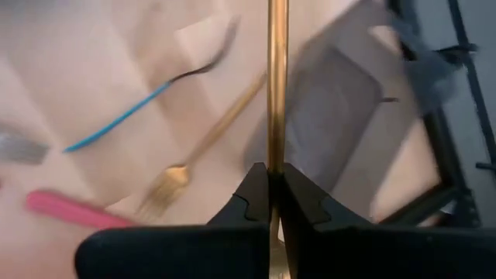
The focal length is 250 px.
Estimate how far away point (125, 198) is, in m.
0.248
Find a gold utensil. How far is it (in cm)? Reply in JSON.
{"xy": [169, 184], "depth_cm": 25.7}
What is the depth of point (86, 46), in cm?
22.6
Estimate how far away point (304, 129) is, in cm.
29.0
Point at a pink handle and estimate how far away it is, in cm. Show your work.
Pixel: (47, 202)
Endpoints: (77, 223), (82, 204)
Apparent span = sqrt((82 - 77)**2 + (223 - 204)**2) = 20 px
True span ~ 1.8 cm
Depth = focal length * true span / apparent span = 250 * 1.8 / 20 = 22.5 cm
